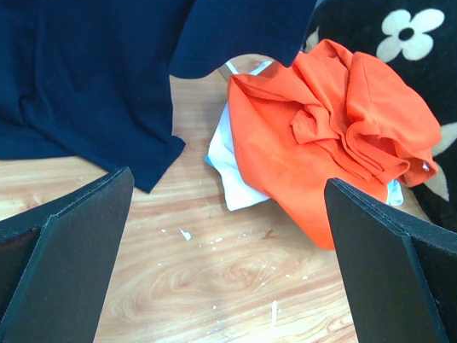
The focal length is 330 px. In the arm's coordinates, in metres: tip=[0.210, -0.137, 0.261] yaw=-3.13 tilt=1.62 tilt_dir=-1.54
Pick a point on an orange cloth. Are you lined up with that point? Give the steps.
Orange cloth: pixel (337, 114)
Where the gripper would land, going straight down: (126, 321)
Gap right in the image ≈ 0.184 m
Gap up in the image ≈ 0.224 m
Image right, in the arm's axes = (cos(yaw), sin(yaw)) = (cos(-3.13), sin(-3.13)) = (-1.000, -0.012)
Image up, in the arm's axes = (-sin(yaw), cos(yaw)) = (0.012, -1.000)
Move = gap right · image right + gap up · image up = 0.184 · (-1.000, -0.012) + 0.224 · (0.012, -1.000) = (-0.181, -0.226) m
Goal = tip + move = (0.210, -0.137) + (-0.181, -0.226) = (0.029, -0.363) m
Distance to move = √((-0.181)² + (-0.226)²) = 0.290 m
Lined up (within 0.02 m)? 0.290 ≥ 0.02, so no
